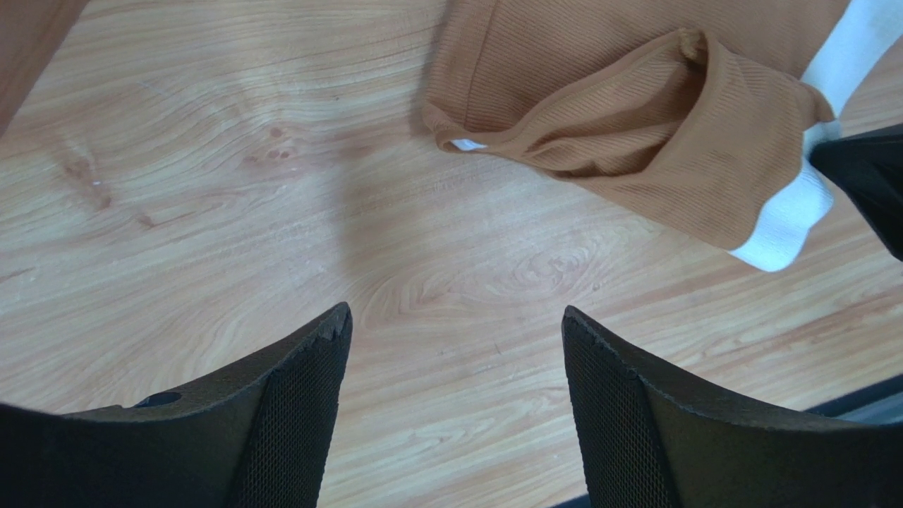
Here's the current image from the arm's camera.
How far to the side of the end effector does the ribbed brown cloth located at 640,96 lie? Approximately 0.097 m right.
Along the direction of approach, how far does the ribbed brown cloth located at 640,96 lie ahead of the tips? The ribbed brown cloth located at 640,96: 0.141 m.
